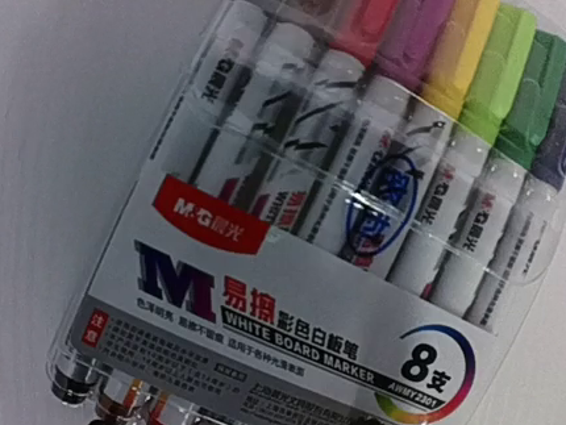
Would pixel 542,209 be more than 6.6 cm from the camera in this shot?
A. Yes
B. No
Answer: A. Yes
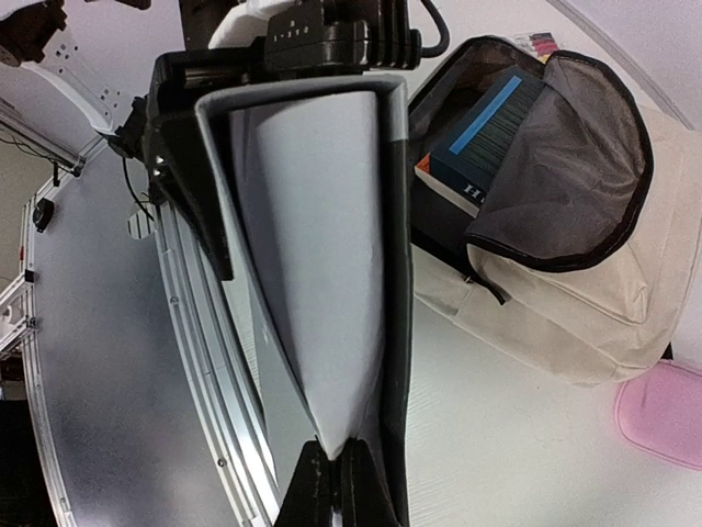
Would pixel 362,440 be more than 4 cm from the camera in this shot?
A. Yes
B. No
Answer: A. Yes
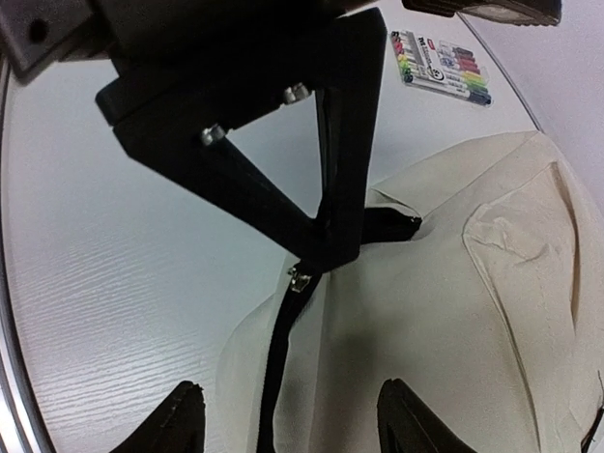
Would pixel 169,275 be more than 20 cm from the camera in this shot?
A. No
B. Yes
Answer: B. Yes
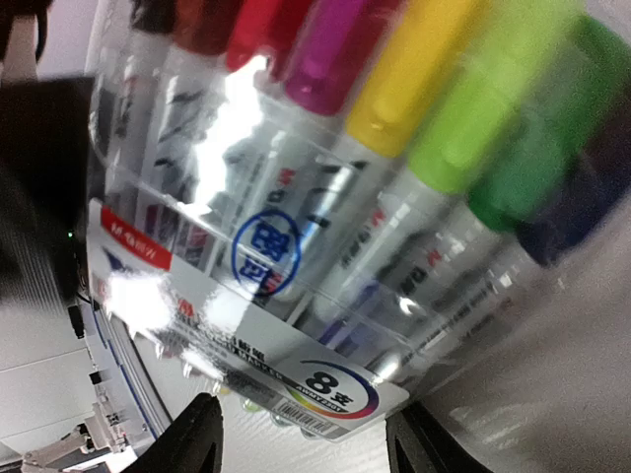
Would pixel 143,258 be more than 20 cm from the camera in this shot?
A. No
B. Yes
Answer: A. No
